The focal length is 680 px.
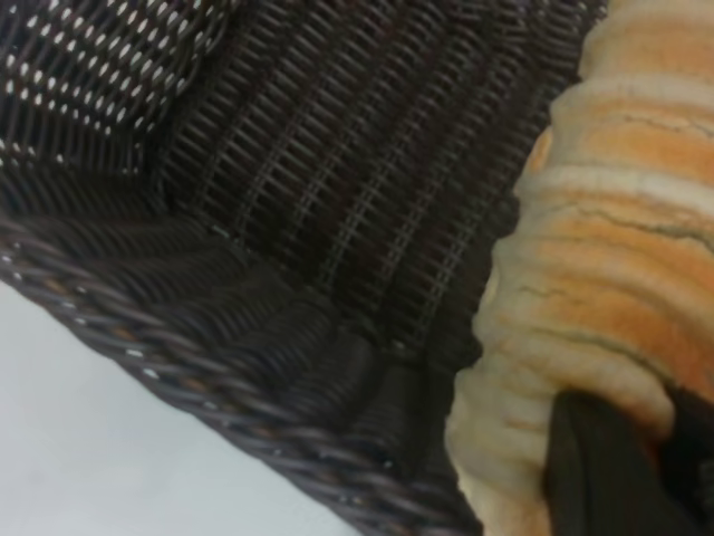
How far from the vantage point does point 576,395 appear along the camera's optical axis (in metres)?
0.122

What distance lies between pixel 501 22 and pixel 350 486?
8.23 inches

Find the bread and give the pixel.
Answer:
[602,257]

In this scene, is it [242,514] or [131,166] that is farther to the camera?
[131,166]

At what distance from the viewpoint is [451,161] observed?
0.282 m

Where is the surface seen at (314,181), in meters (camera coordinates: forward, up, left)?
(0.287, 0.039, 0.016)

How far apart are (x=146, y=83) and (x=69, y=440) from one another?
150 millimetres

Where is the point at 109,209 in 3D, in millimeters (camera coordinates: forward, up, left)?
(252, 24, 89)

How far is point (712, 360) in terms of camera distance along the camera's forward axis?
11.4cm

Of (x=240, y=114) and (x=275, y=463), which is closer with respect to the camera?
(x=275, y=463)

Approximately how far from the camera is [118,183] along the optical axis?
27.6 centimetres

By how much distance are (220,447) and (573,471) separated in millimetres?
191

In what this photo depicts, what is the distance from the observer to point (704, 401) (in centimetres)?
11.2

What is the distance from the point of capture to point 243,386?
0.177 meters

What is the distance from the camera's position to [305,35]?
0.299 meters

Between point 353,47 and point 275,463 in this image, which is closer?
point 275,463

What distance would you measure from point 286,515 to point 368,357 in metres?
0.070

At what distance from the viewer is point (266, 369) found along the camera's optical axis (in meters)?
0.199
